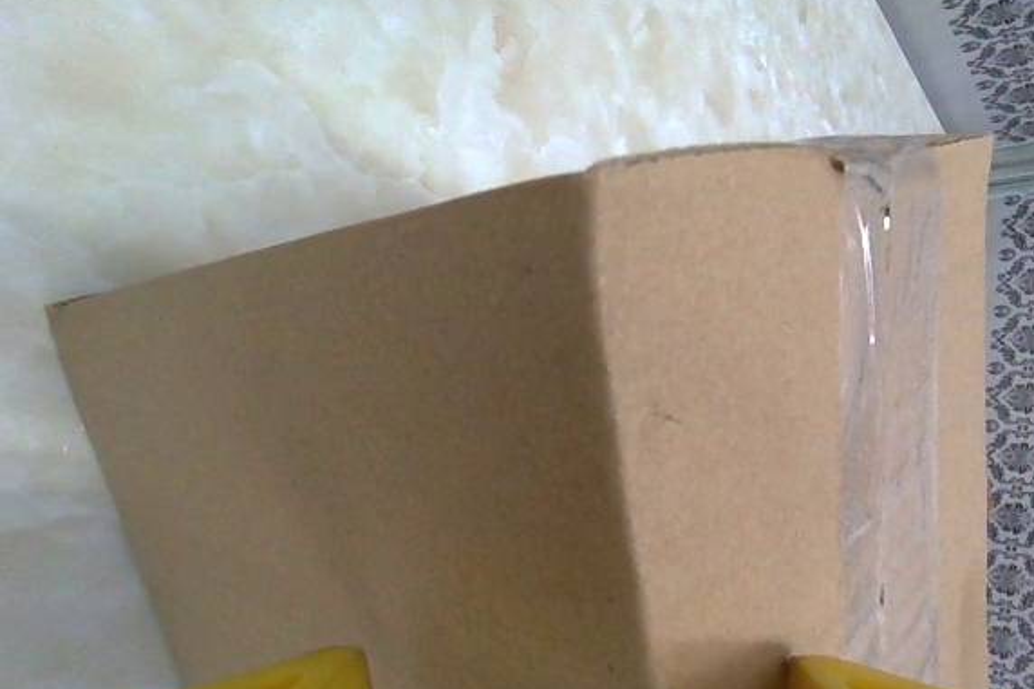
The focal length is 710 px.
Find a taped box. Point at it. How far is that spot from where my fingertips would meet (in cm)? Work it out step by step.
Where the fingertips would meet: pixel (572, 687), depth ≈ 9.4 cm
Taped box: pixel (592, 443), depth ≈ 6.5 cm
Forward = object depth - fingertip depth = 6.5 - 9.4 = -2.9 cm
Right of the fingertips ≈ 0.1 cm
Down from the fingertips ≈ -3.3 cm
Distance = √(forward² + right² + down²) = √((-2.9)² + 0.1² + (-3.3)²) = 4.4 cm
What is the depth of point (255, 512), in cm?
11.9
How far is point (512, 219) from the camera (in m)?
0.062
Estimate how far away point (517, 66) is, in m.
0.268
